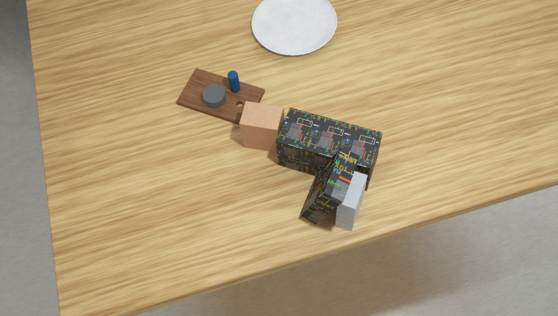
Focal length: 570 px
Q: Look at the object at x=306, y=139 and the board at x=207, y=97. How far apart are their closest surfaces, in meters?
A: 0.088 m
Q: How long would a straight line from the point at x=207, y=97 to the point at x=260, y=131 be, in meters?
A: 0.159 m
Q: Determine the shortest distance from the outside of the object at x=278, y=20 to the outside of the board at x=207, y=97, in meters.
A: 0.091 m
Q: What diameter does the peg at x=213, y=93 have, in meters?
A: 0.046 m
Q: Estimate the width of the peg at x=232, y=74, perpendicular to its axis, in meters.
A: 0.020 m
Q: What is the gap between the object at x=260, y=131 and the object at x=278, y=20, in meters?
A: 0.174 m
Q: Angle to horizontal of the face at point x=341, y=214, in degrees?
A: 90°
